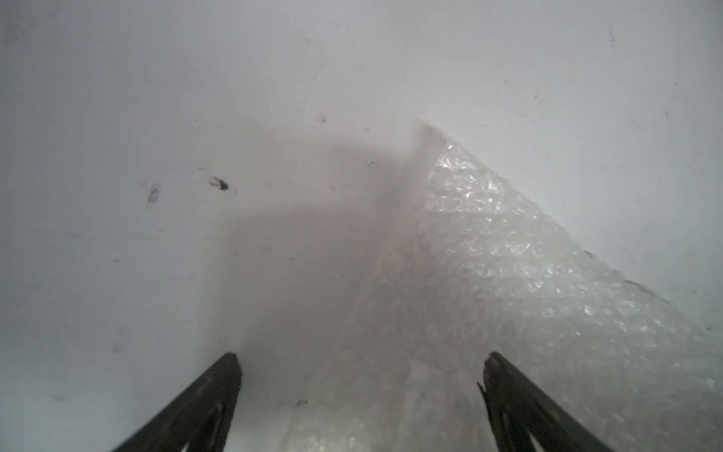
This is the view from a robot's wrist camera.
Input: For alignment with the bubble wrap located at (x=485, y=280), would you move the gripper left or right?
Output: right
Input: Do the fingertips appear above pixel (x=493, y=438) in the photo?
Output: yes
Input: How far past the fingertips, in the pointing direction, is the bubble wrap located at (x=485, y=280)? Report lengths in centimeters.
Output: 3
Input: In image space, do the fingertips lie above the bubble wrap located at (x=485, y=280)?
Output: no
